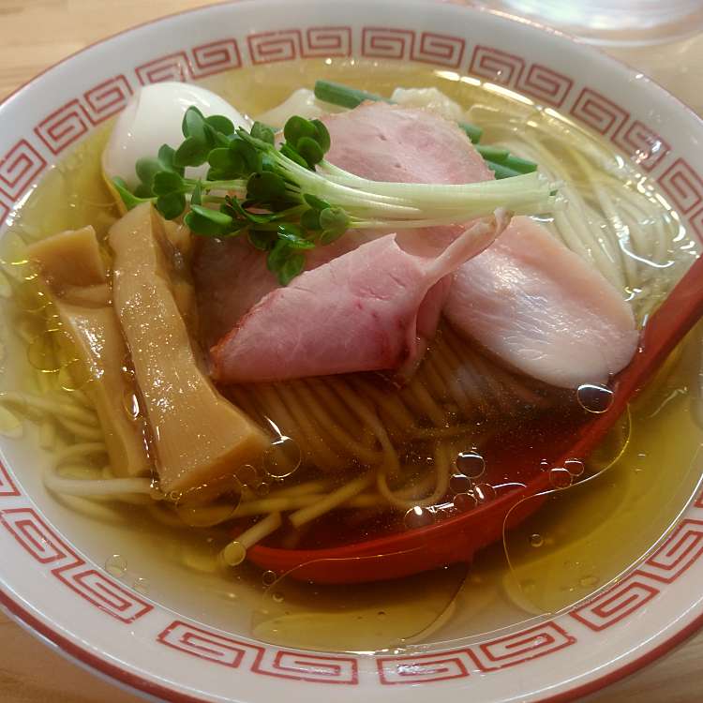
<question>To pick up the egg white at (158, 127), how wide is it across (cm)?</question>
<answer>3.8</answer>
<question>Looking at the soup bubble at (282, 457), how wide is it (cm)?</question>
<answer>0.9</answer>
<question>How far off is the egg white at (158, 127) from whoever took this picture (cm)?</question>
<answer>30.1</answer>
